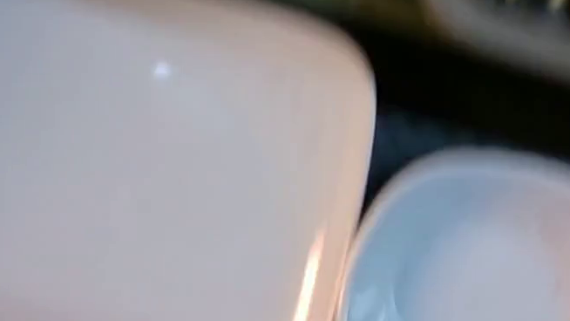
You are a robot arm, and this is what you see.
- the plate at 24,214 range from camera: 30.8 cm.
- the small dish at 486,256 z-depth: 32.5 cm.
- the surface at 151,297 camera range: 31.5 cm.
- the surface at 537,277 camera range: 32.9 cm.
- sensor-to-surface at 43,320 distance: 30.9 cm.
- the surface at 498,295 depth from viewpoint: 32.7 cm.
